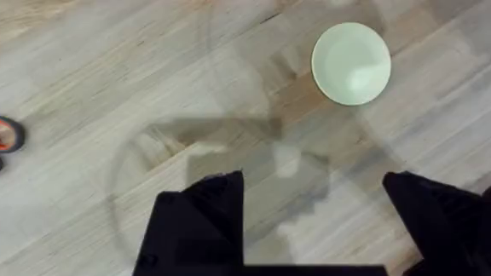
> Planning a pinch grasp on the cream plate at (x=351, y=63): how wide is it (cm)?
about 11.5 centimeters
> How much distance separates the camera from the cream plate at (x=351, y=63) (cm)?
about 43.3 centimeters
